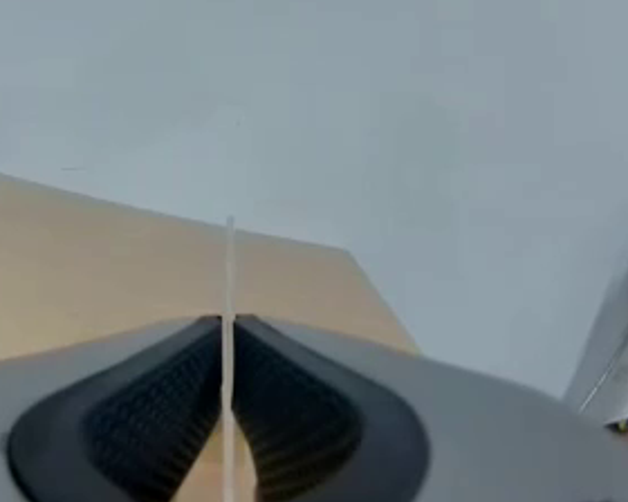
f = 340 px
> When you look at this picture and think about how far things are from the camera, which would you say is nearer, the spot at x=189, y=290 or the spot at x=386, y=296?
spot at x=189, y=290
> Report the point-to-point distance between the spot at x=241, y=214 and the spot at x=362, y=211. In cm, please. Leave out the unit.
30.2
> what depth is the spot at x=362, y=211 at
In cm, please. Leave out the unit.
86.5
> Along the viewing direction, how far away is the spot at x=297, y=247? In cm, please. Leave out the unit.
80.5
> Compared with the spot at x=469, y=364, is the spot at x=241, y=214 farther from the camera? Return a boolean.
false
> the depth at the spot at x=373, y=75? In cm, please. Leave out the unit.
75.1
